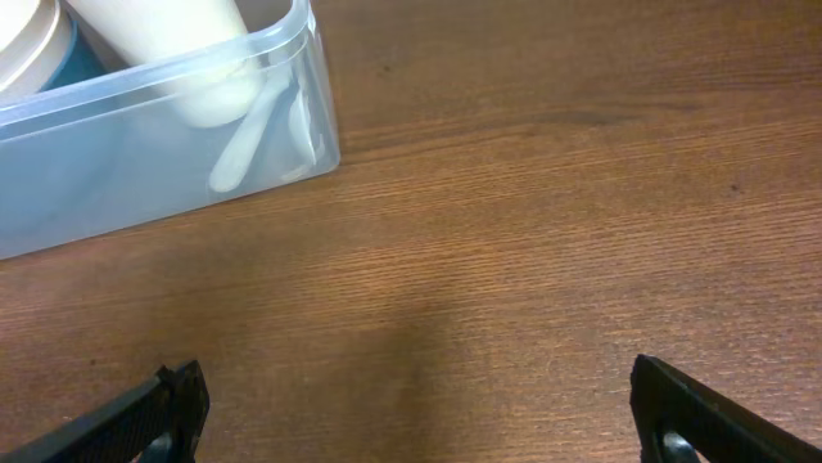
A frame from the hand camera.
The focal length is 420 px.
- How much left-right adjustment before the fingers are lined up with the container seen at [112, 166]? Give it in m. Round it.
- That's 0.15 metres to the left.
- how much further forward from the fingertips to the container seen at [112, 166]
Give it in m. Round it.
- The container seen at [112, 166]: 0.12 metres.
